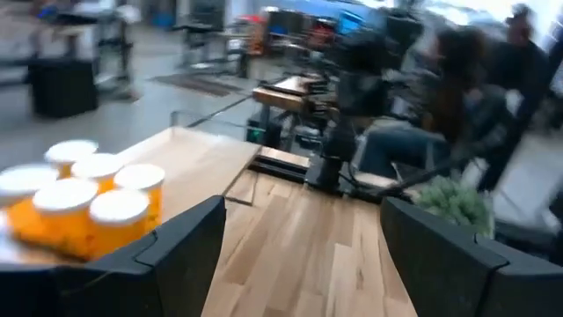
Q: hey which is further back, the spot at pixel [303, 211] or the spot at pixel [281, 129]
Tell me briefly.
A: The spot at pixel [281, 129] is deeper.
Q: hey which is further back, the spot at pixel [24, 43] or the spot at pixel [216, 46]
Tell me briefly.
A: The spot at pixel [216, 46] is deeper.
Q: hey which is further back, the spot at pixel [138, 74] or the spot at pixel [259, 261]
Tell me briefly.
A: The spot at pixel [138, 74] is deeper.
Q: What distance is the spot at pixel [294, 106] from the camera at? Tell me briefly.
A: 5.8ft or so.
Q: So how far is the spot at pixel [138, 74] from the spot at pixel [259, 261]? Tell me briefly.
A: Estimated: 18.1ft.
